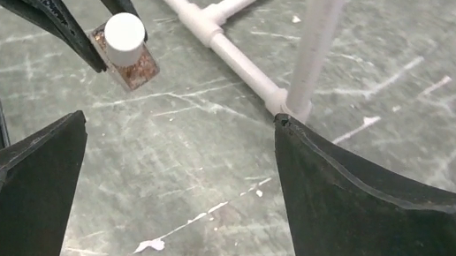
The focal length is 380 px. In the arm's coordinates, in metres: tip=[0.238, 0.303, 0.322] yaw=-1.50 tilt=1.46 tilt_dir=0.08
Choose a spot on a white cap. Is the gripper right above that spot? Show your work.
White cap: at (123, 28)
Spot straight below the gripper: (220, 250)
Gap right in the picture ≈ -0.018 m
Gap up in the picture ≈ 0.029 m
Picture right, in the arm's axes = (cos(yaw), sin(yaw)) = (cos(-1.50), sin(-1.50)) = (0.071, -0.997)
Picture up, in the arm's axes = (-sin(yaw), cos(yaw)) = (0.997, 0.071)
Move = gap right · picture right + gap up · picture up = -0.018 · (0.071, -0.997) + 0.029 · (0.997, 0.071) = (0.028, 0.020) m
Target = tip + move = (0.238, 0.303) + (0.028, 0.020) = (0.266, 0.323) m
Distance to move = √(0.028² + 0.020²) = 0.034 m
Lined up (within 0.02 m)? 0.034 ≥ 0.02, so no
